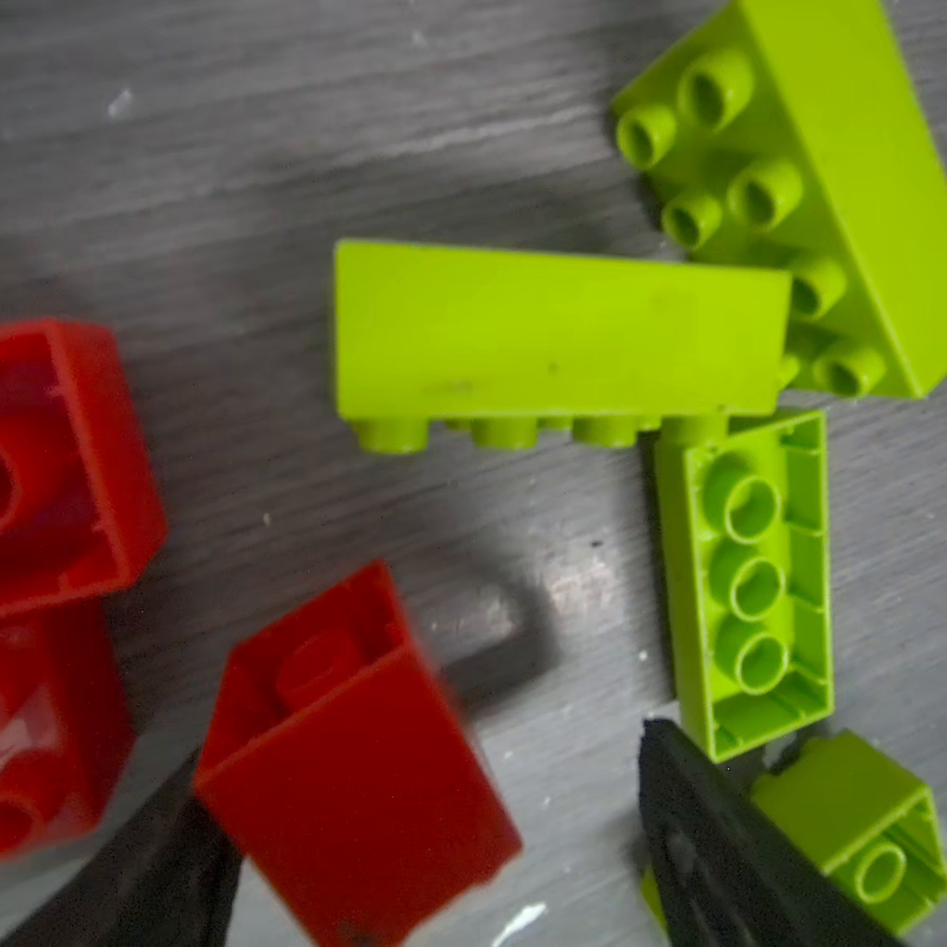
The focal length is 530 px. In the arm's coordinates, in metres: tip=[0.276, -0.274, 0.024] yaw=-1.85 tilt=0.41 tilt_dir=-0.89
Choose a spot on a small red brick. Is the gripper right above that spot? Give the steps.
Small red brick: at (361, 762)
Going straight down, the gripper lands at: (436, 757)
Gap right in the image ≈ -0.015 m
Gap up in the image ≈ 0.016 m
Image right, in the arm's axes = (cos(yaw), sin(yaw)) = (cos(-1.85), sin(-1.85)) = (-0.276, -0.961)
Image up, in the arm's axes = (-sin(yaw), cos(yaw)) = (0.961, -0.276)
Move = gap right * image right + gap up * image up = -0.015 * (-0.276, -0.961) + 0.016 * (0.961, -0.276) = (0.020, 0.010) m
New position = tip + move = (0.276, -0.274) + (0.020, 0.010) = (0.296, -0.264) m
Distance to move = sqrt(0.020^2 + 0.010^2) = 0.022 m
Lined up (within 0.02 m)? 0.022 >= 0.02, so no
